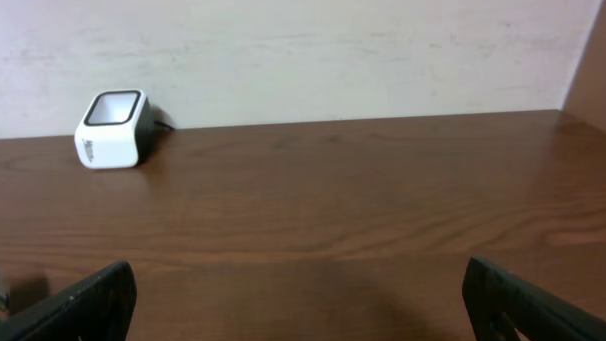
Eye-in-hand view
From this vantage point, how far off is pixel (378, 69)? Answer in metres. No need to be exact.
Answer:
0.56
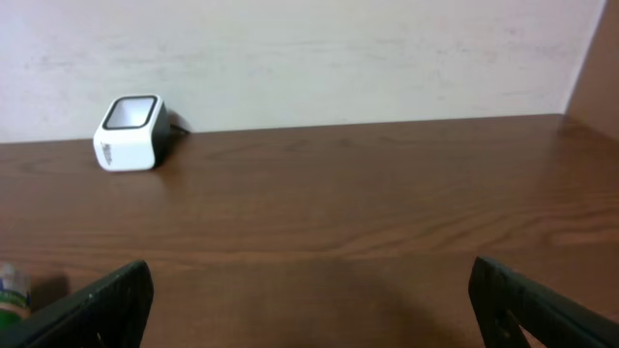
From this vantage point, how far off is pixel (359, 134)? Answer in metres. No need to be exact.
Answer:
0.55
